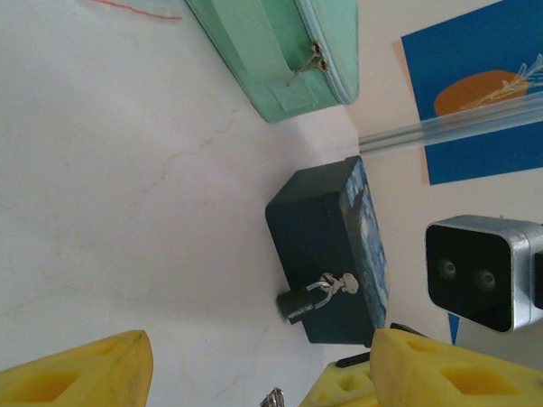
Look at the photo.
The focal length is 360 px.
How much should the claw move across and up or down to aim at the mint pouch in m?
=> right: 0.011 meters / up: 0.066 meters
How far forward, along the gripper's axis, is the blue tin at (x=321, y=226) from the tips of the jaws in m?
=> 0.212 meters
What is the Euclidean distance from the gripper fingertips to the padlock in m?
=> 0.243 meters
Operator question: is the blue tin to the gripper's left in this view? True or false?
=> false
gripper pushed 0.4 meters where it points... still short of the mint pouch? True or false?
=> false
